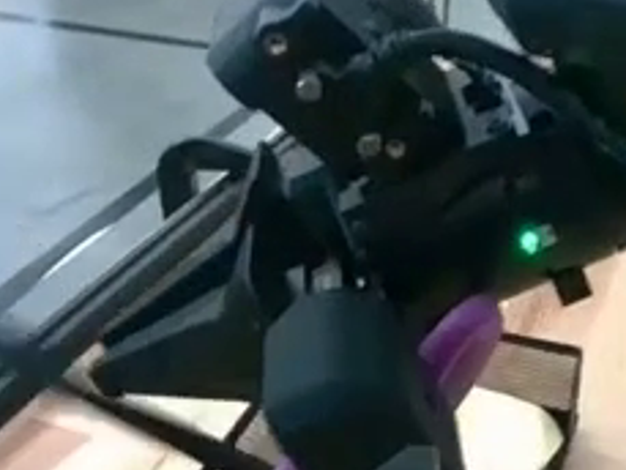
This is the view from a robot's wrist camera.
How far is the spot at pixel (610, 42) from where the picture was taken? about 15cm
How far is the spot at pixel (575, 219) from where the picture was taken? about 22cm
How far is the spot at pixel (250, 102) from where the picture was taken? about 20cm
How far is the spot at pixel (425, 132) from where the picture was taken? about 21cm
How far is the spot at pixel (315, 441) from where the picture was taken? about 18cm
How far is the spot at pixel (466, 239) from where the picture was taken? about 23cm
